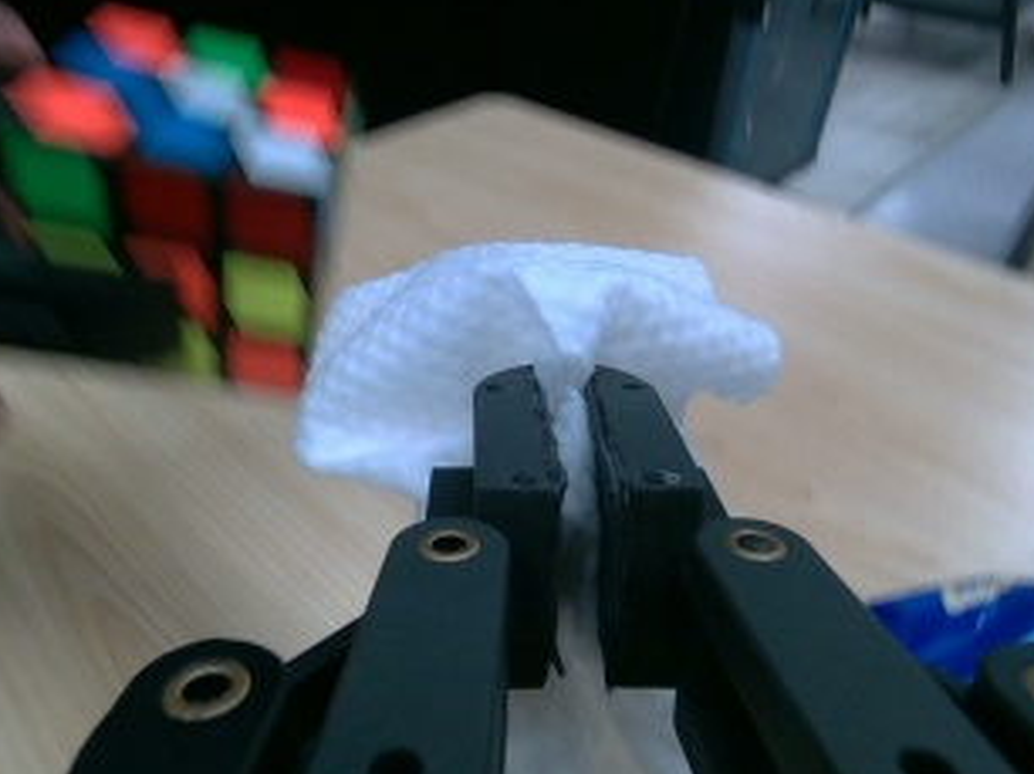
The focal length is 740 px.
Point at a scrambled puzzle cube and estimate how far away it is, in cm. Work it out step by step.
Position in the image: (174, 147)
Opposite edges: (0, 156), (321, 223)
Size in the image = sqrt((321 - 0)^2 + (223 - 156)^2) = 328 px
True size ≈ 5.9 cm
Depth = focal length * true size / size in the image = 740 * 5.9 / 328 = 13.3 cm
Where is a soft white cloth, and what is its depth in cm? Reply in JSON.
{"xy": [562, 309], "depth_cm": 11.1}
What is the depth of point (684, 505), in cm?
7.3
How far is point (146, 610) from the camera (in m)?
0.256
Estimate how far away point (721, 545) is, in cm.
6.9
